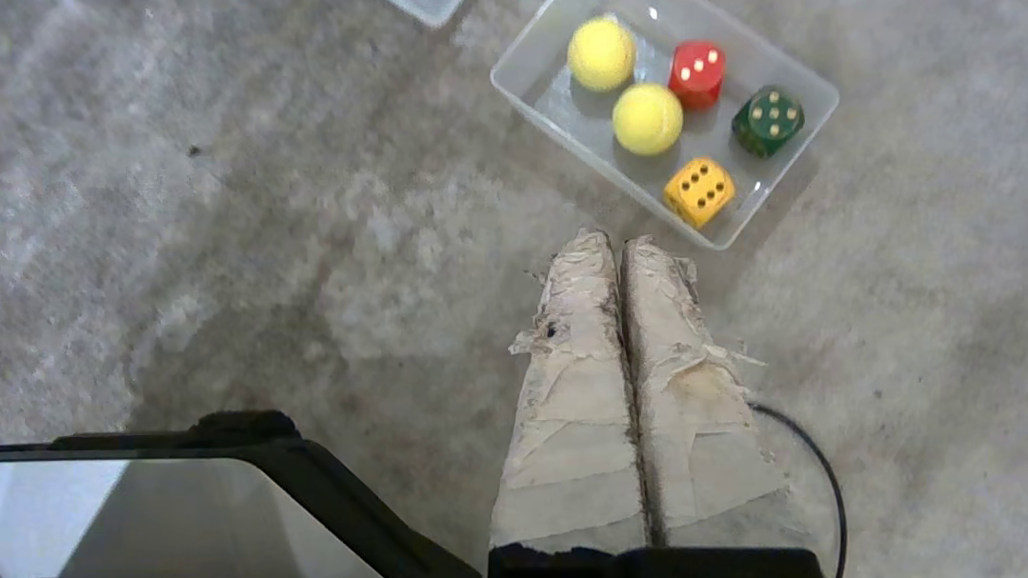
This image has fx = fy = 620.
Report the vector from the camera to the tennis ball as three numbers in centimeters, with axes x right, y down, z forward.
=> [3.6, -22.1, 56.6]
